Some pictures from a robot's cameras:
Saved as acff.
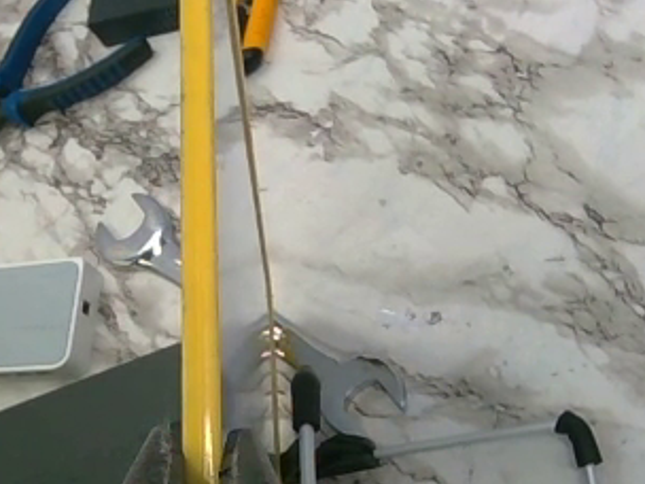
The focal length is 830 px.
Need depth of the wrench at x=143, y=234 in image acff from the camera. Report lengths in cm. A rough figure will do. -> 50 cm
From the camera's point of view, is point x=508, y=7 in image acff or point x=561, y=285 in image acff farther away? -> point x=508, y=7 in image acff
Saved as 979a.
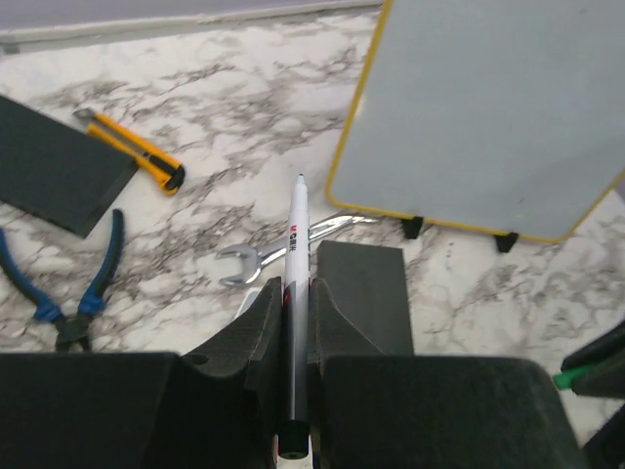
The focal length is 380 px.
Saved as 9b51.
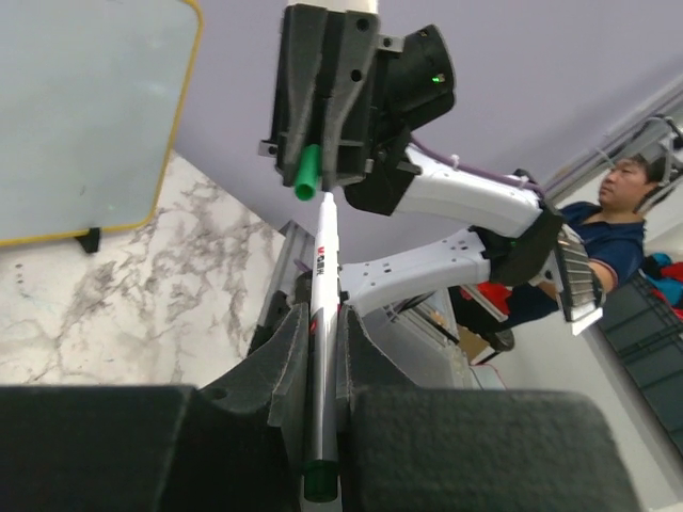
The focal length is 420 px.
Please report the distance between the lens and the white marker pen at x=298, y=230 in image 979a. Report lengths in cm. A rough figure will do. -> 17 cm
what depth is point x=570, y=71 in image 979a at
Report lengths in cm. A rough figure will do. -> 37 cm
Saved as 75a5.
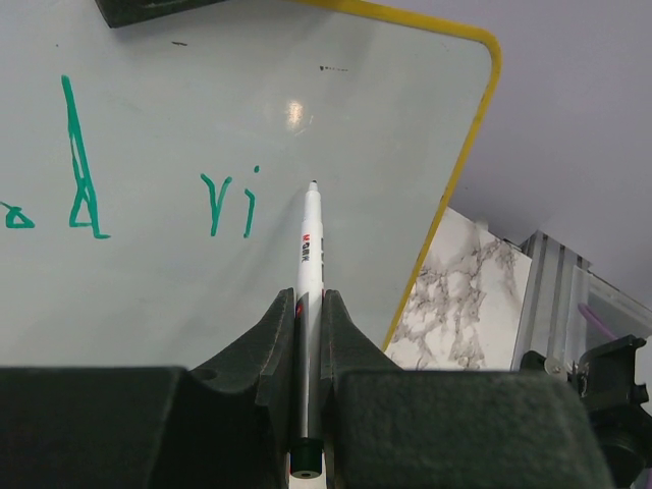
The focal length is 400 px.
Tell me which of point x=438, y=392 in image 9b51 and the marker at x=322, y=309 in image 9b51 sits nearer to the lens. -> point x=438, y=392 in image 9b51
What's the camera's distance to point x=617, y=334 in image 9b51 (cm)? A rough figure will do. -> 218 cm
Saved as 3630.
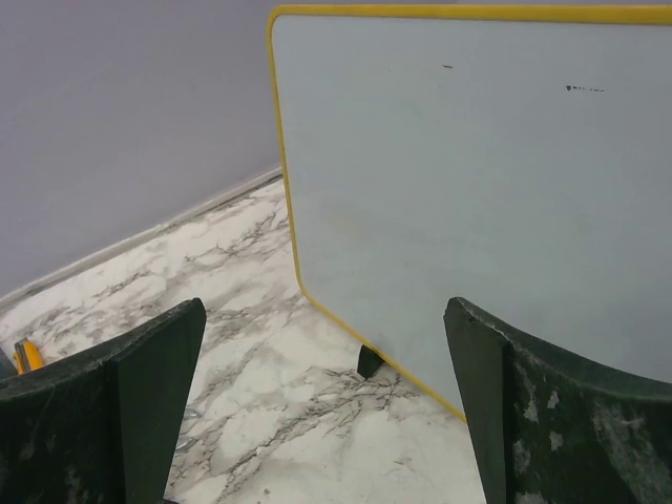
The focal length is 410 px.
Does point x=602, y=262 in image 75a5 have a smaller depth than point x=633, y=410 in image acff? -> no
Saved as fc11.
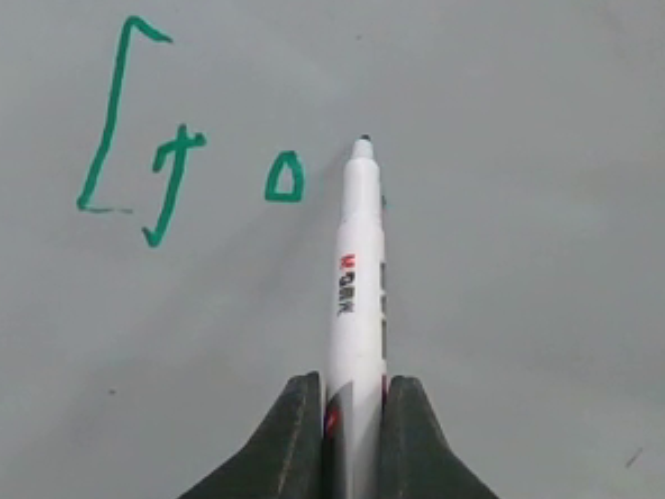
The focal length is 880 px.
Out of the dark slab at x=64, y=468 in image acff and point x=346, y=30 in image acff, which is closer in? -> the dark slab at x=64, y=468 in image acff
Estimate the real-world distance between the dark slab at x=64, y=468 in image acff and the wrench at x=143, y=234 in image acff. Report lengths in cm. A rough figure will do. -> 15 cm
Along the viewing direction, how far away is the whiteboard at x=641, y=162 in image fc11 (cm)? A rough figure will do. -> 24 cm
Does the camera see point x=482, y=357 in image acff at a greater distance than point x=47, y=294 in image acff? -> no
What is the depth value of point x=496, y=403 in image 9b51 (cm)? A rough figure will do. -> 3 cm
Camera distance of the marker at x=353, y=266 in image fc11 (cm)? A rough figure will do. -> 16 cm
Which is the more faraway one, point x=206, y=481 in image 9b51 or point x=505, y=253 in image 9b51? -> point x=505, y=253 in image 9b51
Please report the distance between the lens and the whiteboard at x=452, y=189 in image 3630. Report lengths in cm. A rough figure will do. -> 25 cm
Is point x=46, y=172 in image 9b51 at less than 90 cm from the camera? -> yes
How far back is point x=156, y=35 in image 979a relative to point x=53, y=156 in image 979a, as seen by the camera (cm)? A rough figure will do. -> 14 cm
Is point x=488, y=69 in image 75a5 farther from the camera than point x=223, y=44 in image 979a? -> no
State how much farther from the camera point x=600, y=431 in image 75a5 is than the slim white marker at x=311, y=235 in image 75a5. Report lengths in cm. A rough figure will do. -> 12 cm
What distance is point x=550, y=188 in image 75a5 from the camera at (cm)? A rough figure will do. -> 54 cm
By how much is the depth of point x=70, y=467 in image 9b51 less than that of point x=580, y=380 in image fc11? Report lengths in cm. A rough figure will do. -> 26 cm
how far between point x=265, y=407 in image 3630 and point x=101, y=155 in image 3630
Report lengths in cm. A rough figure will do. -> 45 cm
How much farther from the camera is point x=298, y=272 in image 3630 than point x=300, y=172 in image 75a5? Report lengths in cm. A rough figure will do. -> 23 cm
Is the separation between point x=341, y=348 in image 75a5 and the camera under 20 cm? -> yes
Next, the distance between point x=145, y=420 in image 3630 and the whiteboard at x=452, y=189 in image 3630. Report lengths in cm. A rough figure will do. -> 20 cm
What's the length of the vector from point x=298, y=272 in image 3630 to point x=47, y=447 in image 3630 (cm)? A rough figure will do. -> 37 cm
